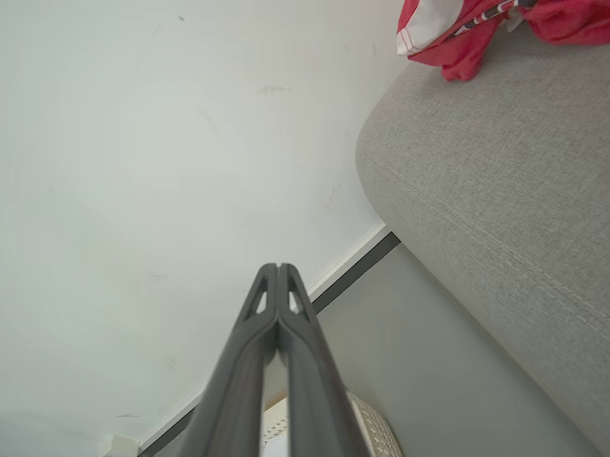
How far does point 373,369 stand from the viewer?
586 mm

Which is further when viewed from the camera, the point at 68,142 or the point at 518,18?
the point at 68,142

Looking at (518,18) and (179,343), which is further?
(179,343)

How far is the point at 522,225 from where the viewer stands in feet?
0.665

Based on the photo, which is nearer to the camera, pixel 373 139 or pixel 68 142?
pixel 373 139

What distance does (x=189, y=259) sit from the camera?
2.062 ft

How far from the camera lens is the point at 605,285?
158 mm

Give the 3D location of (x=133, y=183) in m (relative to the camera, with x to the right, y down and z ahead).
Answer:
(-0.305, -0.080, 0.537)

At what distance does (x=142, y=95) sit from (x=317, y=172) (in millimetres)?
322

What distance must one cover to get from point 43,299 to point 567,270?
0.820m

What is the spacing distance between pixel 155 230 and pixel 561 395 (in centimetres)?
60.8

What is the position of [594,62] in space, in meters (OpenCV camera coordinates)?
(0.178, -0.103, 0.201)

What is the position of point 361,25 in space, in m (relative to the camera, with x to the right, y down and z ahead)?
(0.087, -0.317, 0.510)

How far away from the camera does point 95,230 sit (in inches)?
21.91

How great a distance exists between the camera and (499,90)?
0.254 m

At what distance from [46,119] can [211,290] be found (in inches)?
16.81

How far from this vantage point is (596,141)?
181 millimetres

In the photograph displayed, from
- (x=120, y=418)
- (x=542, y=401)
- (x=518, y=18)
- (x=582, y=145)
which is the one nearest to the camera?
(x=582, y=145)

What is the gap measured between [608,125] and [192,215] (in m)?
0.562

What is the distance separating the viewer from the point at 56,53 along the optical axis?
1.410ft

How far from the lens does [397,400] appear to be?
52.2cm

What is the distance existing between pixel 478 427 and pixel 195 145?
613 millimetres

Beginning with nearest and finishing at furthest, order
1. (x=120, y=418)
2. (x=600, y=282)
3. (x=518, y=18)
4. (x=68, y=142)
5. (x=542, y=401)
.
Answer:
1. (x=600, y=282)
2. (x=518, y=18)
3. (x=542, y=401)
4. (x=68, y=142)
5. (x=120, y=418)
